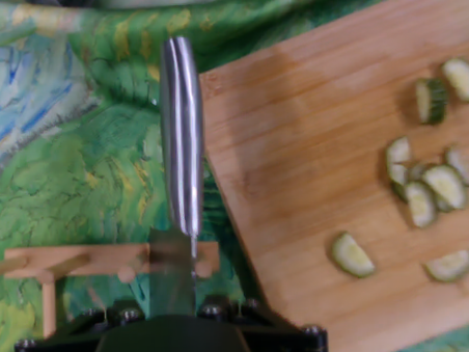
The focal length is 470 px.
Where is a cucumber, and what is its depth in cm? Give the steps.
Pixel: (451, 267)
Opposite edges: (448, 254), (457, 280)
Size in pixels = √((457 - 448)² + (280 - 254)²) = 28 px
Actual size ≈ 1.9 cm
Distance = focal length × actual size / size in pixels = 470 × 1.9 / 28 = 31.9 cm
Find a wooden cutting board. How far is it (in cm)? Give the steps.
Pixel: (310, 103)
Opposite edges: (335, 22), (453, 327)
Size in pixels = √((453 - 335)² + (327 - 22)²) = 327 px
Actual size ≈ 23.3 cm
Distance = focal length × actual size / size in pixels = 470 × 23.3 / 327 = 33.5 cm
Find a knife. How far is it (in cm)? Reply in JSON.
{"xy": [174, 241], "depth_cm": 29.1}
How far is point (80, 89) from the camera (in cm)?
35.9
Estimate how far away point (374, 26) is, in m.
0.343
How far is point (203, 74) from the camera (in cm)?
34.5
